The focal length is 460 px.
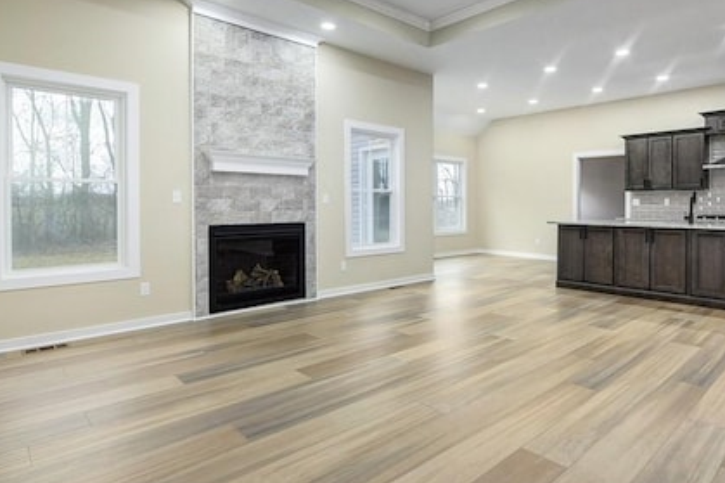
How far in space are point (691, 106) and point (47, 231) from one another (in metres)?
9.05

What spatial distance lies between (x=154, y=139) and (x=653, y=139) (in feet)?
24.5

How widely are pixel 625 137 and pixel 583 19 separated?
388 centimetres

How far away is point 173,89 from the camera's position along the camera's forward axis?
4720 mm

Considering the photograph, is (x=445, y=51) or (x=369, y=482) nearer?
(x=369, y=482)

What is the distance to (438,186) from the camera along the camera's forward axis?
10103 millimetres

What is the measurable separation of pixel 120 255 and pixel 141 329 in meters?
0.72

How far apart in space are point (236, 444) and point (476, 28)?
4758 millimetres

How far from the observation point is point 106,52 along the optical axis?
4.33 metres

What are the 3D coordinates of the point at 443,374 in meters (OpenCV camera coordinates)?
(0.57, 0.89, 3.11)

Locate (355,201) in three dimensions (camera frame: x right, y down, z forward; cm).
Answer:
(-5, -59, 653)

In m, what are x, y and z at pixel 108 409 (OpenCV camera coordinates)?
(-1.41, 0.93, 2.90)

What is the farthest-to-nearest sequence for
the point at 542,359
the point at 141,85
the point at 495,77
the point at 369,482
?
1. the point at 495,77
2. the point at 141,85
3. the point at 542,359
4. the point at 369,482

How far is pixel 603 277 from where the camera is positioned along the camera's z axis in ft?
18.5

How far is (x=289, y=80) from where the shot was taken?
5.38 m

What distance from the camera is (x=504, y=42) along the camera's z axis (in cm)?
528

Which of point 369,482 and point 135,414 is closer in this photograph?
point 369,482

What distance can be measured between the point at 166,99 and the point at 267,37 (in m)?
1.33

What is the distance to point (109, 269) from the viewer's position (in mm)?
4551

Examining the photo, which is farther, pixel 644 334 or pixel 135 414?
pixel 644 334

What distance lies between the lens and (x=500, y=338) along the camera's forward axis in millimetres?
3865

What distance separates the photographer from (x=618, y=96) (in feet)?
25.2

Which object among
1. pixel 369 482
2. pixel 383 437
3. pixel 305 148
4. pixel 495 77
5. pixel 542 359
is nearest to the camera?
pixel 369 482
